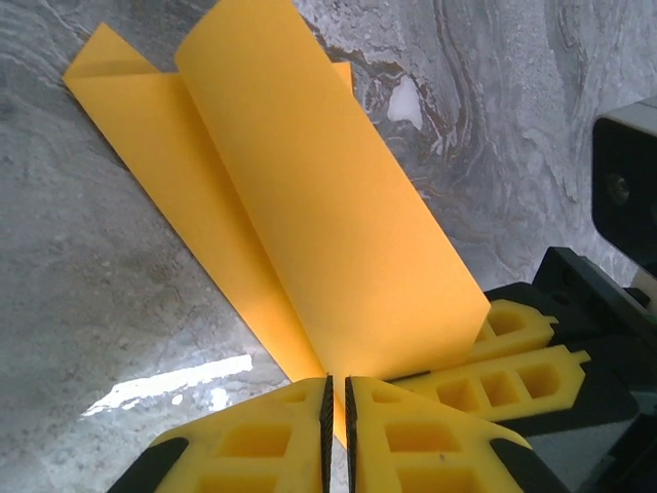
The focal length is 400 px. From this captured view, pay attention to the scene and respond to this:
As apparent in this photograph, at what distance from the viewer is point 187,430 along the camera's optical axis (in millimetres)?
66

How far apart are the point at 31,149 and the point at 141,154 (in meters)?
0.02

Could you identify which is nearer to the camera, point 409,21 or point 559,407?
point 559,407

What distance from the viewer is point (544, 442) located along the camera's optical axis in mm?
96

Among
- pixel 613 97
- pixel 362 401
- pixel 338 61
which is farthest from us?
pixel 613 97

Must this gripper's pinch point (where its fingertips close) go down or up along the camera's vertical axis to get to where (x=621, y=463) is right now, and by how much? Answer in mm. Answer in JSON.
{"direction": "down", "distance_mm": 24}

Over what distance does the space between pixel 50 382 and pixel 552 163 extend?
11.28 inches

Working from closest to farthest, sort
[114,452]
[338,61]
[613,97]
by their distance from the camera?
[114,452] → [338,61] → [613,97]

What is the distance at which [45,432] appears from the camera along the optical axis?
0.288 feet

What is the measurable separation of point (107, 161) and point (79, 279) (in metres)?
0.03

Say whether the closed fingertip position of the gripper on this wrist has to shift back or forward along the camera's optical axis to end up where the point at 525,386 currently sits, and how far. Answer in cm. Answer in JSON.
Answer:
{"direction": "forward", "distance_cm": 1.9}

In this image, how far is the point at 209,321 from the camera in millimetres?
111

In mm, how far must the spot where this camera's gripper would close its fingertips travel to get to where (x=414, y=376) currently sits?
29

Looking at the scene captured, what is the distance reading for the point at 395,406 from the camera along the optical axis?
7.4 centimetres

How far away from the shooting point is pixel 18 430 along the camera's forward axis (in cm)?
8.4

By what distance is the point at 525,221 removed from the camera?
0.816ft

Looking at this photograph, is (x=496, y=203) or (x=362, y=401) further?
(x=496, y=203)

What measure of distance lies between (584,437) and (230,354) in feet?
0.31

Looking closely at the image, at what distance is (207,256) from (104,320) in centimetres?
2.8

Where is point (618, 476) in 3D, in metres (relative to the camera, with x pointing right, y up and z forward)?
(0.081, -0.065, 0.113)

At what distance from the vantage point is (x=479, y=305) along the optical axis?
0.10m

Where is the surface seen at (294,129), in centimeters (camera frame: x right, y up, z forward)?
(-0.8, 2.3, 7.9)

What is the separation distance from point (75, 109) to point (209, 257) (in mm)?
44

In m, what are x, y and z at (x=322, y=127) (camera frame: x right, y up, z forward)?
(-0.002, 0.023, 0.079)

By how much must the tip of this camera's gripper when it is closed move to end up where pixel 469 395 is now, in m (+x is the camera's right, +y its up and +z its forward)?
(0.035, -0.005, 0.016)

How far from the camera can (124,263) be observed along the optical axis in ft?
0.31

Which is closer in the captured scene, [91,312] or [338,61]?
[91,312]
